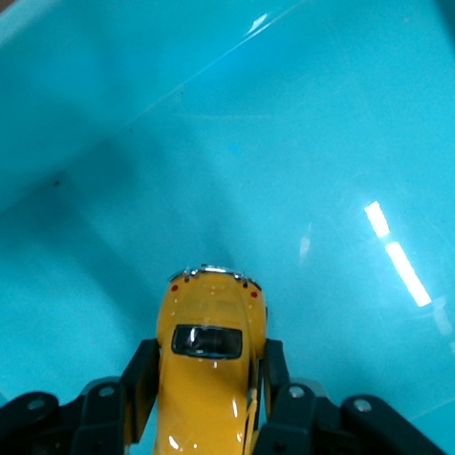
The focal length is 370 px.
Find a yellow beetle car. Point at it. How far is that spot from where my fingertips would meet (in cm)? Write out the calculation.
Where the fingertips would meet: at (213, 361), depth ~ 16.4 cm
Yellow beetle car: at (212, 316), depth ~ 14.0 cm
Forward = object depth - fingertip depth = 14.0 - 16.4 = -2.4 cm
Right of the fingertips ~ 0.1 cm
Down from the fingertips ~ -2.6 cm
Distance = sqrt(forward**2 + right**2 + down**2) = sqrt((-2.4)**2 + 0.1**2 + (-2.6)**2) = 3.5 cm
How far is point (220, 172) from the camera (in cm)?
17.7
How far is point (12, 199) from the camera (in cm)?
17.7
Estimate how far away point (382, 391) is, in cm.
20.5
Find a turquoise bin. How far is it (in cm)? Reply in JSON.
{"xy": [332, 148], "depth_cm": 17.4}
